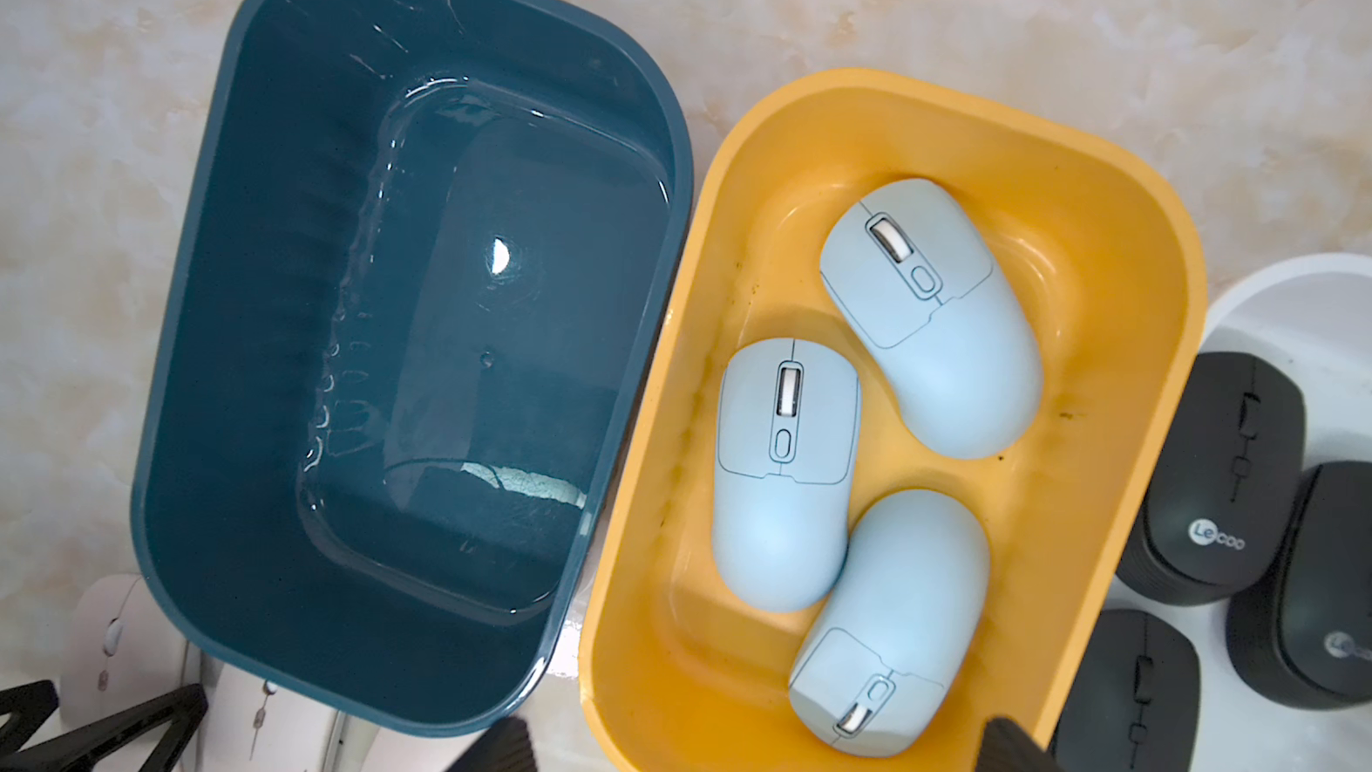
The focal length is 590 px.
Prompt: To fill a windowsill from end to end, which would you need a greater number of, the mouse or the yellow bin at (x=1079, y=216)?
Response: the mouse

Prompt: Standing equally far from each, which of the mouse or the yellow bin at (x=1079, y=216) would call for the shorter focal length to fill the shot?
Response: the yellow bin

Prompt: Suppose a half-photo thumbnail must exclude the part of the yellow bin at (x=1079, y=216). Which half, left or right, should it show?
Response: left

